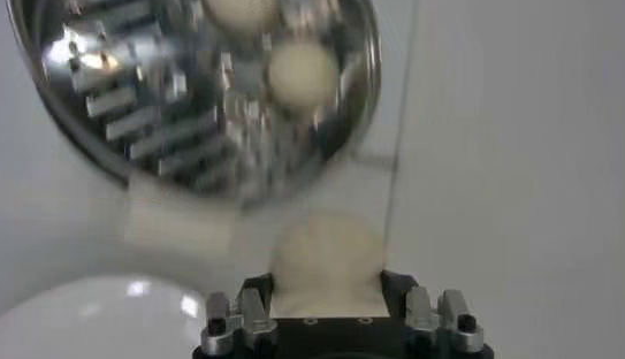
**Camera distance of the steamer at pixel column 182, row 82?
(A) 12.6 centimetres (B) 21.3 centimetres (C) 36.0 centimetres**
(C)

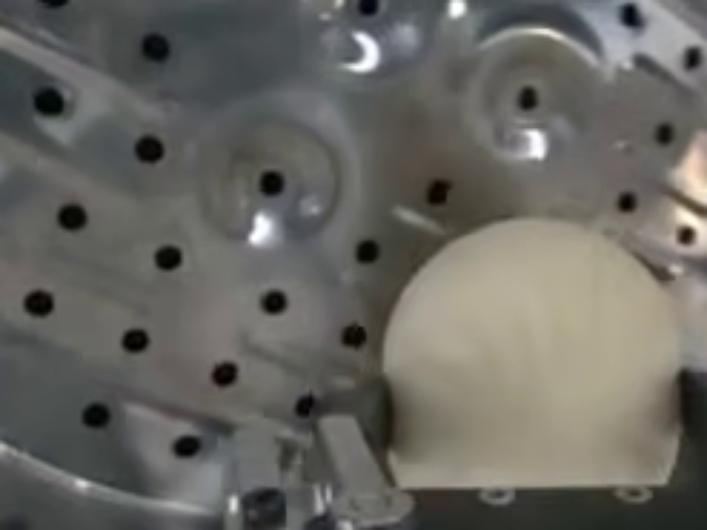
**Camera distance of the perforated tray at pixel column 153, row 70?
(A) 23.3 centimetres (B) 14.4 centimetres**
(A)

